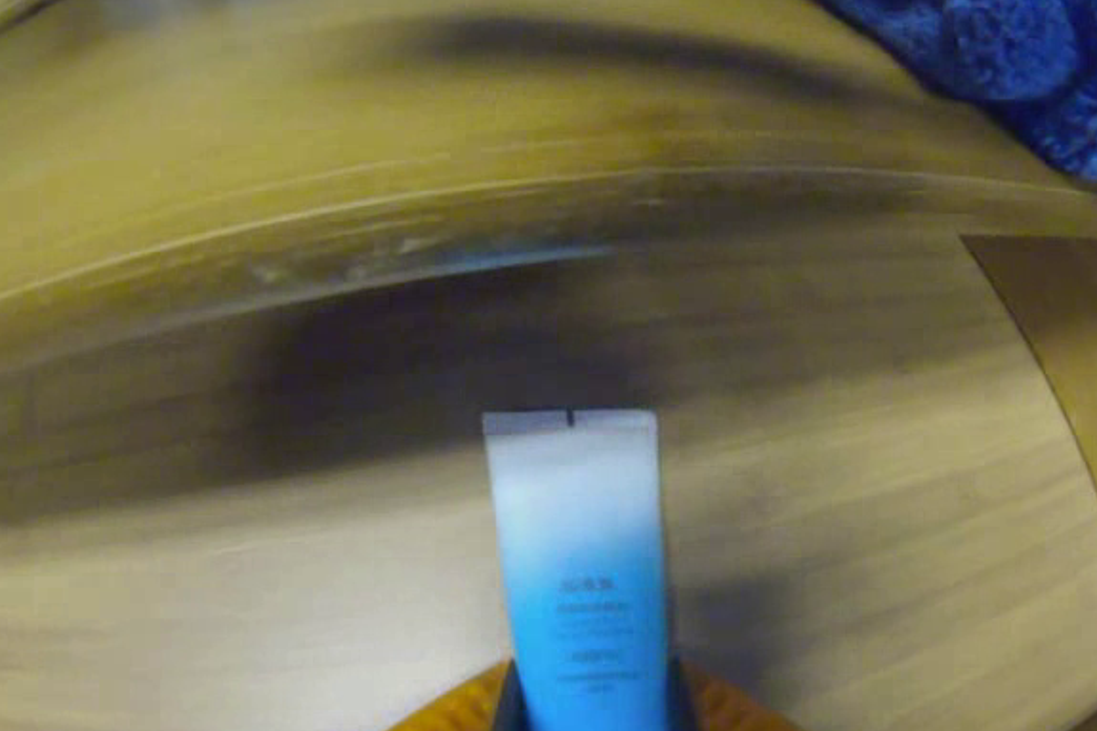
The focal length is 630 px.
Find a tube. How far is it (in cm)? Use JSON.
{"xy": [580, 592], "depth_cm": 13.2}
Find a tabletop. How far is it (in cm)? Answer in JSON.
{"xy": [226, 153], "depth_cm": 6.2}
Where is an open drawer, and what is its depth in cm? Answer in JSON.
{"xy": [130, 592], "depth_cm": 14.2}
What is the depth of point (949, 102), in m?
0.08
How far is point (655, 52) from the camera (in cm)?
7.9
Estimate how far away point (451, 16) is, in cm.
8.2
